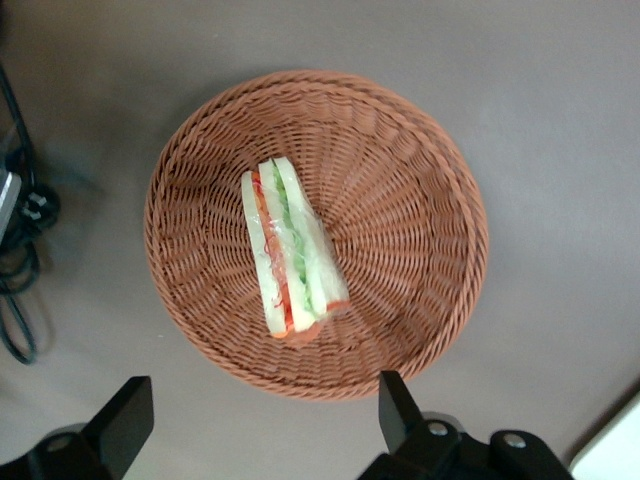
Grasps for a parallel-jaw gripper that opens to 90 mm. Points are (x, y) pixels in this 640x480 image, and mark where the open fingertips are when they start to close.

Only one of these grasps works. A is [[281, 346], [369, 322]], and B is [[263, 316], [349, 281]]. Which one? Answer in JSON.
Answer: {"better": "B", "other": "slips"}

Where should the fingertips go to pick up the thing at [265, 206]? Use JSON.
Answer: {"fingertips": [[261, 315], [350, 281]]}

